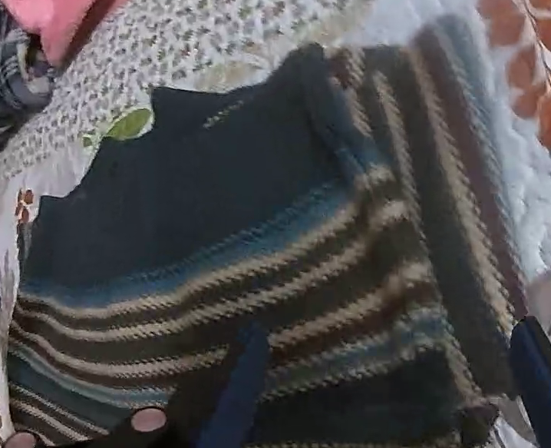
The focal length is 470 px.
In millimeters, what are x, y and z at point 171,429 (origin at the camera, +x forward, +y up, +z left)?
(82, -38, 21)

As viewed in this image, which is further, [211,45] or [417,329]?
[211,45]

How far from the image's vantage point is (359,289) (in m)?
0.22

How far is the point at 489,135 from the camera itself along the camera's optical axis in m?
0.20

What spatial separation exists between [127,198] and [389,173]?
0.24 meters

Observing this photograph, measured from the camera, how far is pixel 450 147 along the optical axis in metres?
0.20

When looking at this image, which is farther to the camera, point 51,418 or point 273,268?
point 51,418

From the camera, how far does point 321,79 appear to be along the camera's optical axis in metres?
0.25

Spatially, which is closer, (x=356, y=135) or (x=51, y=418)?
(x=356, y=135)

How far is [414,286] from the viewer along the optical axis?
0.655 ft

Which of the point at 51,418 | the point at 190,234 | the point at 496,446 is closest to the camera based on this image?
the point at 496,446

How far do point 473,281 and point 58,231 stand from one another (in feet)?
1.30

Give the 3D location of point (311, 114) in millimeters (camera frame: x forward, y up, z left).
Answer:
(251, 59, -18)

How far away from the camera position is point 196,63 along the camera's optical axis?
36.5 cm

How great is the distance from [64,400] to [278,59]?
359mm

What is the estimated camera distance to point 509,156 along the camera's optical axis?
0.638 feet

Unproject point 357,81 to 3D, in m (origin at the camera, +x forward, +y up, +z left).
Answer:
(0.240, 0.076, -0.042)

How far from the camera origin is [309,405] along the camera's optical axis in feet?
0.75

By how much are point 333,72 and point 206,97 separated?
0.10m

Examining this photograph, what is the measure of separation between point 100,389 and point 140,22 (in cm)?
35.1

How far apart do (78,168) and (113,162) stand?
9.8 centimetres

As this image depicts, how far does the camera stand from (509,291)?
0.580 feet

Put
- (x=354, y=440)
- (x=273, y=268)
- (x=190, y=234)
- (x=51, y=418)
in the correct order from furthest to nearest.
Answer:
(x=51, y=418) > (x=190, y=234) > (x=273, y=268) > (x=354, y=440)
